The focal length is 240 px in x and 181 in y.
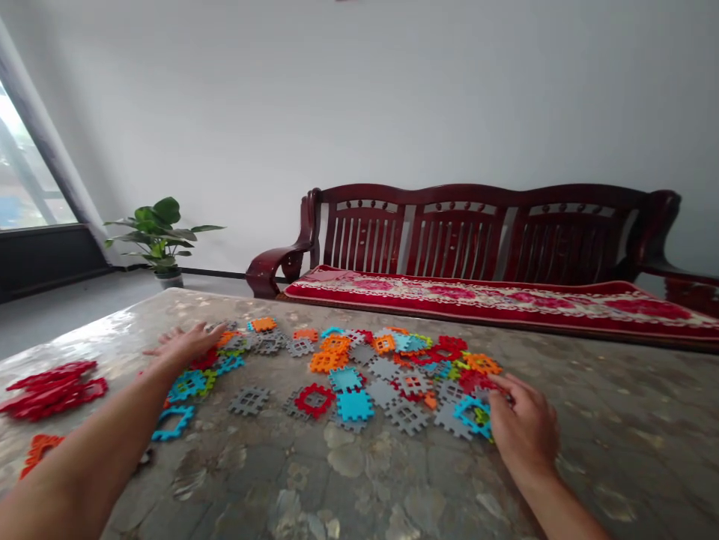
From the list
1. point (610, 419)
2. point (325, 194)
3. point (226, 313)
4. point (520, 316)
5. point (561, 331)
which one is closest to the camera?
point (610, 419)

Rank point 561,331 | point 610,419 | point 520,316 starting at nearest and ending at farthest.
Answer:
point 610,419, point 561,331, point 520,316

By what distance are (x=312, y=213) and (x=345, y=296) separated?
27.71 inches

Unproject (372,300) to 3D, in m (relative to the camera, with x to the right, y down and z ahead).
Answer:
(0.049, 0.161, 0.951)

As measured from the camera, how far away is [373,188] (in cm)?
132.5

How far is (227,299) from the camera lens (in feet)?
2.31

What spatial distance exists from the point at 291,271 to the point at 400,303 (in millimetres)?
609

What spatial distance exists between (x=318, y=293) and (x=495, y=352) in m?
0.66

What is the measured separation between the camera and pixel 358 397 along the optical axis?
1.258 feet

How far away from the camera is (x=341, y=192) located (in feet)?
4.38

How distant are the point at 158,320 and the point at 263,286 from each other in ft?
1.35

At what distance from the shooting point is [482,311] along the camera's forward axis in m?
0.91

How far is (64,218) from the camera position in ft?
14.41

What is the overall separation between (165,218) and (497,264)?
6.898 ft

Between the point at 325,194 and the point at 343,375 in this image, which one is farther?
the point at 325,194

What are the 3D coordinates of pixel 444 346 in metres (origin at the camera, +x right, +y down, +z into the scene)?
(0.177, 0.214, 0.521)

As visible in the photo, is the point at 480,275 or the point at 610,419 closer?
the point at 610,419

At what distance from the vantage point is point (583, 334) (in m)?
0.82

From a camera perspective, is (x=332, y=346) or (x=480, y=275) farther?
(x=480, y=275)

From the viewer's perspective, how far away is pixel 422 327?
0.60m

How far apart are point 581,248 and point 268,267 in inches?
60.36

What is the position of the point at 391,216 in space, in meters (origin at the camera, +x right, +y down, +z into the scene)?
(0.175, -0.407, 1.350)

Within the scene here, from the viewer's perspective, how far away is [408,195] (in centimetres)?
131.2
